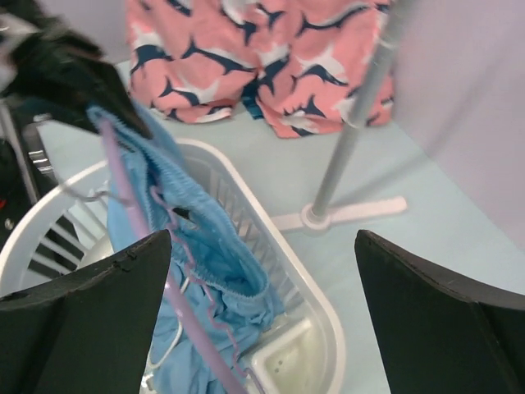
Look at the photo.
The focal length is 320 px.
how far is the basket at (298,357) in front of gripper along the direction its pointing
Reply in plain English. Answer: In the gripper's forward direction, the gap from the tips to the basket measures 17mm.
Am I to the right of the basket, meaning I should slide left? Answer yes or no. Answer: No
